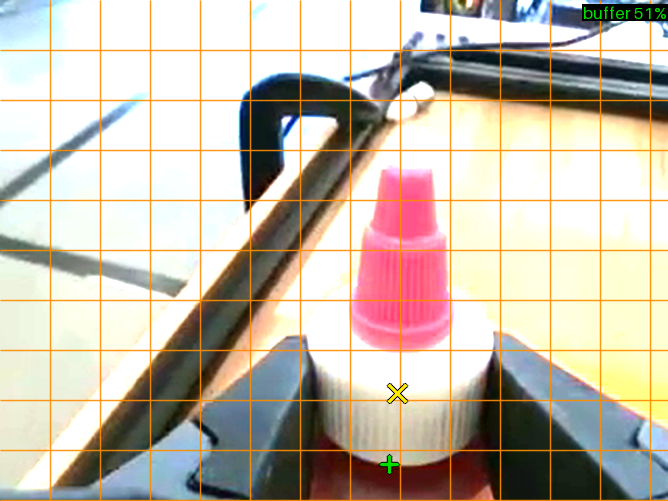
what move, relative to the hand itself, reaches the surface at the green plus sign left by 0.3 cm, down by 0.5 cm, back by 1.8 cm
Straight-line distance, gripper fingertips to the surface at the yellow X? 2.1 cm
